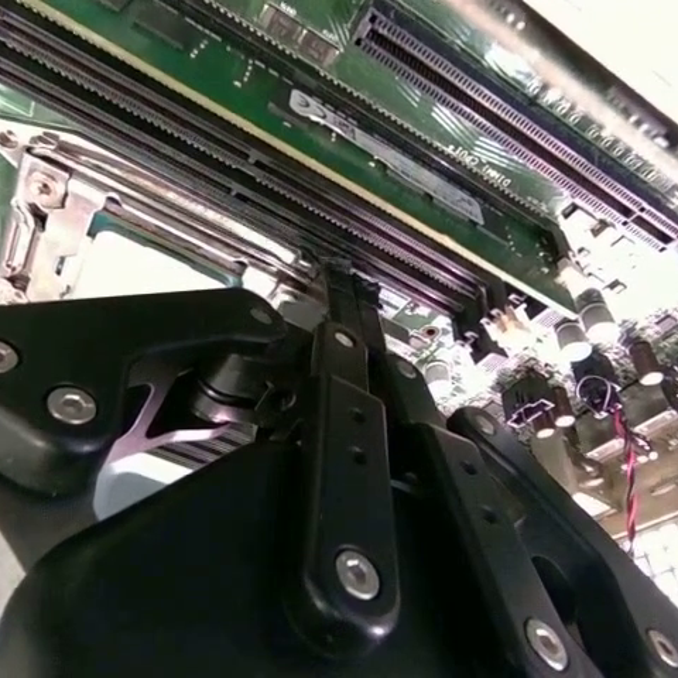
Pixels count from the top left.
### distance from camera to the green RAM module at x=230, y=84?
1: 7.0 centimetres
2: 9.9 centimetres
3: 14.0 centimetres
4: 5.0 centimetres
2

